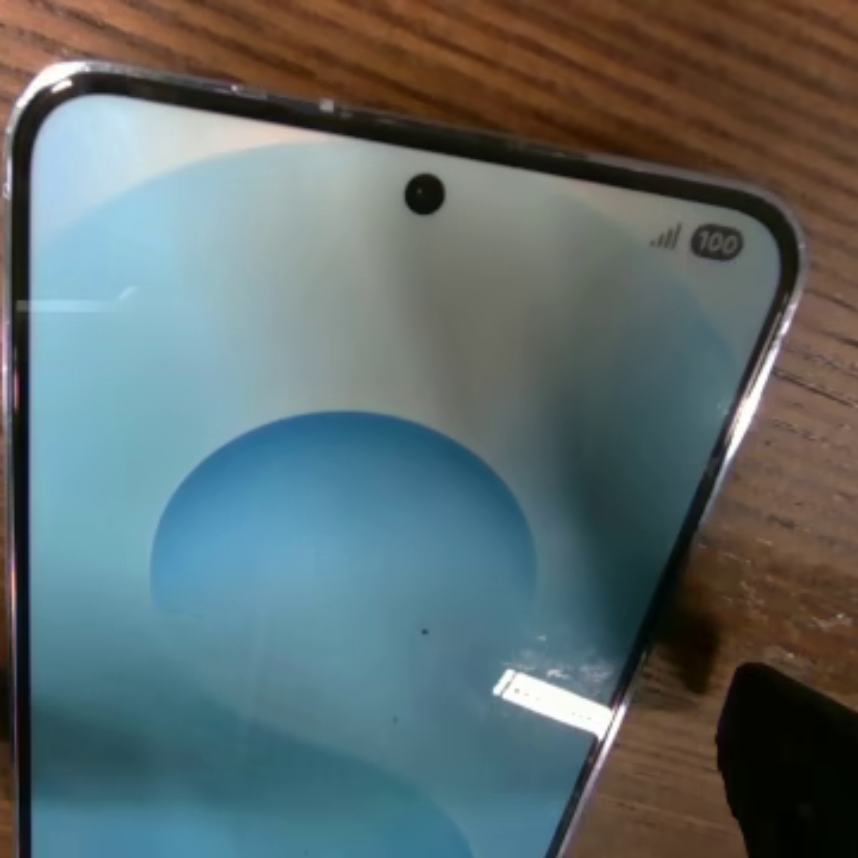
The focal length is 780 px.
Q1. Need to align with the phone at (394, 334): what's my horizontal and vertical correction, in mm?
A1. right by 5 mm / up by 47 mm

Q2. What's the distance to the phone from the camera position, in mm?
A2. 77 mm

